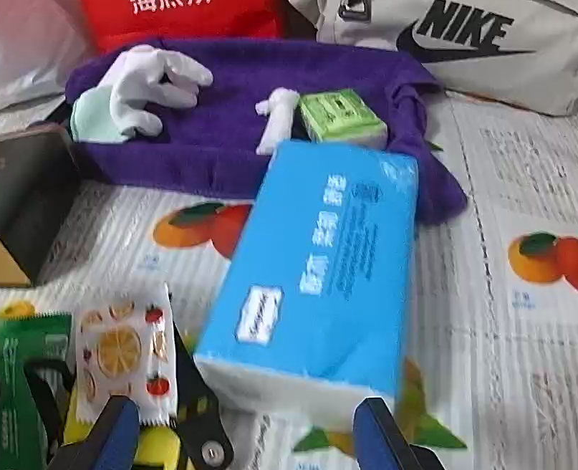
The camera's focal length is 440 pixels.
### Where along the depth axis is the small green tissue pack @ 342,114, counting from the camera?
13.4 inches

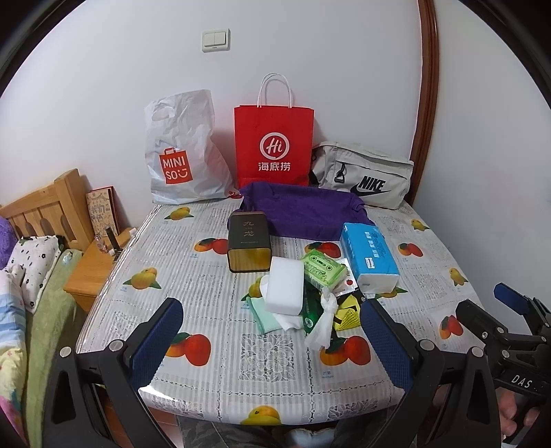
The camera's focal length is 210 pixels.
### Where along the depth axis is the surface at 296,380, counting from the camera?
9.7 inches

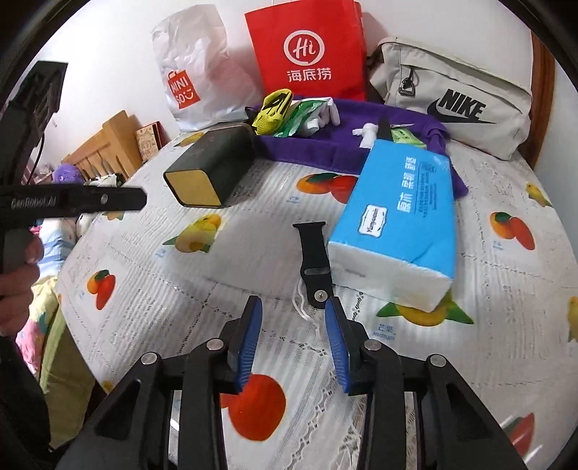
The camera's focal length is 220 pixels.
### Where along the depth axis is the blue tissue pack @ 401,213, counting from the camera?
5.5 inches

